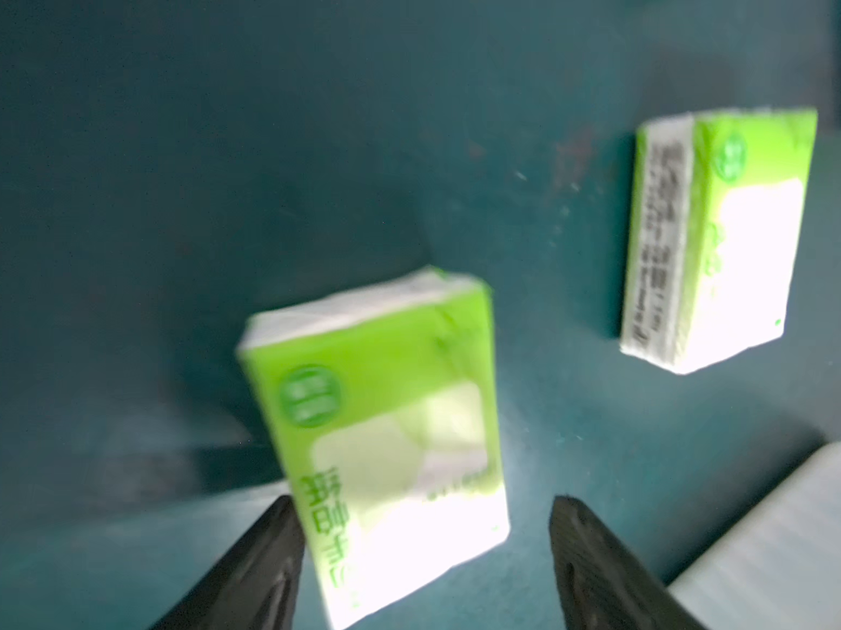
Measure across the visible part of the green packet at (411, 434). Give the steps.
Actual span ~ 4.6 cm
Edges: (287, 476), (495, 406)
Span in pixels = sqrt((495 - 287)**2 + (476 - 406)**2) = 219 px
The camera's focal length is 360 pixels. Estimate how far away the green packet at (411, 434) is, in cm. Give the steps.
Distance = focal length * actual span / span in pixels = 360 * 4.6 / 219 = 7.6 cm
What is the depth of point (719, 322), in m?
0.114
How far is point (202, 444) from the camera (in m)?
0.091
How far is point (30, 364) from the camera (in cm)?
7.4
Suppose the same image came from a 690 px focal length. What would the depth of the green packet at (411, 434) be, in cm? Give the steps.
Distance = focal length * actual span / span in pixels = 690 * 4.6 / 219 = 14.5 cm
